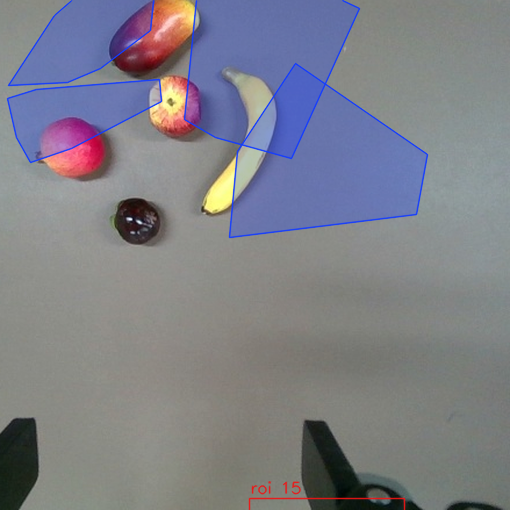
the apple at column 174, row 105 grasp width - 62 millimetres.
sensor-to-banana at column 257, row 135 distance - 569 millimetres.
